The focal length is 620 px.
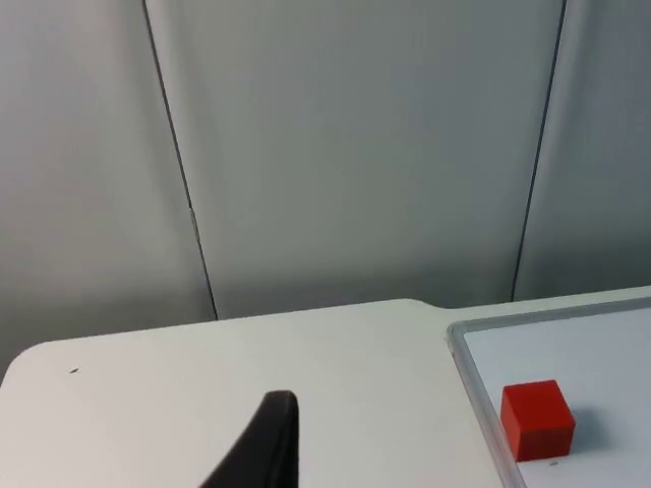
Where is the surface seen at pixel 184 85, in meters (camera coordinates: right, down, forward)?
(-0.146, -0.171, 0.632)

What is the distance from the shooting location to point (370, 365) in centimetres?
69.5

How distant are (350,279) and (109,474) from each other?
14.30 inches

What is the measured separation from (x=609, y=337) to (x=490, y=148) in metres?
0.25

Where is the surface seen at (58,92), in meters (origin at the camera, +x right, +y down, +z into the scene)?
(-0.267, -0.161, 0.622)

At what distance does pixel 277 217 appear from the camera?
2.443 ft

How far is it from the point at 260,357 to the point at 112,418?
0.17m

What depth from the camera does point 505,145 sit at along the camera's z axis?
2.303 feet

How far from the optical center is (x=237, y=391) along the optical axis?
2.223 ft

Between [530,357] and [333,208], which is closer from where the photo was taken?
[530,357]

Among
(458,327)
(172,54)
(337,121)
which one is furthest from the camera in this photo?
(458,327)

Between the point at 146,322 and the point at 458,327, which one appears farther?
the point at 146,322

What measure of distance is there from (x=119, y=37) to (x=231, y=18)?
10.7 centimetres

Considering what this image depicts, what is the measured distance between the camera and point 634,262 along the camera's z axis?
82.3 centimetres

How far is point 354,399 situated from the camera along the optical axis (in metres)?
0.66

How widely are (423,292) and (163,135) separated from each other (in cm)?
38.9

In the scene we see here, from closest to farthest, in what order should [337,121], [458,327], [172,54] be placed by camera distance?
[172,54] < [337,121] < [458,327]

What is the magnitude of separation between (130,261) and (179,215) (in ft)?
0.31

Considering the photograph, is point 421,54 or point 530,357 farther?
point 530,357

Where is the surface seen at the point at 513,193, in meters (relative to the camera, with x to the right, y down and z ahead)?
(0.219, -0.073, 0.744)

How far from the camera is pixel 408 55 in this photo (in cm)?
62.8

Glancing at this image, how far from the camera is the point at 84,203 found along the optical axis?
2.319 feet

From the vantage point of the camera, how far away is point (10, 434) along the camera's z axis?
65.4 centimetres
